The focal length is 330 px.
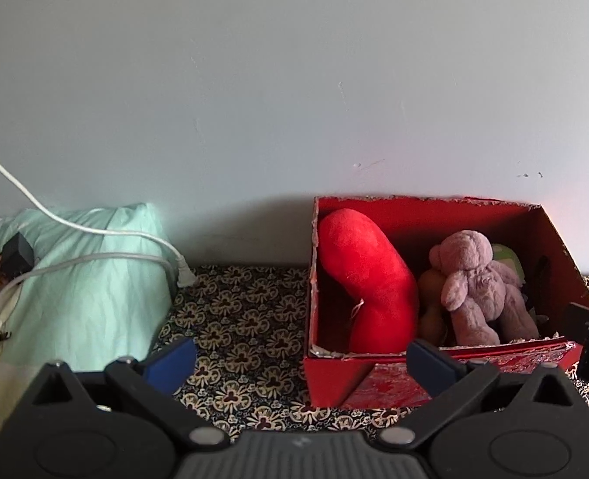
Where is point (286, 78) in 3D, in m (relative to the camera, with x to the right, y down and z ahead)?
(-0.009, -0.162, 0.301)

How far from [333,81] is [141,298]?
0.354 metres

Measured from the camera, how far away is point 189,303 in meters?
0.458

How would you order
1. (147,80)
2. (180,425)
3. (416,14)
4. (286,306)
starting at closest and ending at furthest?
1. (180,425)
2. (416,14)
3. (147,80)
4. (286,306)

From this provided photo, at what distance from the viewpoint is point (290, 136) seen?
0.348 m

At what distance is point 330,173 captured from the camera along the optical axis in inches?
14.80

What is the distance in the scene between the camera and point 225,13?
0.835ft

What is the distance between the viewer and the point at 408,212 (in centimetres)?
38.3

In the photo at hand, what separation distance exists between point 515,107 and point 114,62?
0.445 m

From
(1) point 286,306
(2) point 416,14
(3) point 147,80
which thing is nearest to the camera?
(2) point 416,14

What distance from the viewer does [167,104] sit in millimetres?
326

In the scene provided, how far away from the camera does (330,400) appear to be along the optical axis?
30.9 cm

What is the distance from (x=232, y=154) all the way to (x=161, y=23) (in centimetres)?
17.7

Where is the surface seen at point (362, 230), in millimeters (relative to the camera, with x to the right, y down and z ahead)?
(74, -10, 352)

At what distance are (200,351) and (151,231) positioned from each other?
0.178 meters

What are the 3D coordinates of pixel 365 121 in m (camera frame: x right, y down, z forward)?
(0.074, -0.125, 0.325)

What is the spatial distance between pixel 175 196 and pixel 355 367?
12.44 inches

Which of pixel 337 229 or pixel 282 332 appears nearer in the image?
pixel 337 229

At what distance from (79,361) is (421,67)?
18.26 inches

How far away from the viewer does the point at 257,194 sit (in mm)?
408

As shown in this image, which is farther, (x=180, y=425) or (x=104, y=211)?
(x=104, y=211)

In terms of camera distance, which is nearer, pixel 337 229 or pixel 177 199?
pixel 337 229

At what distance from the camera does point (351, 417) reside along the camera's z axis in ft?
1.055
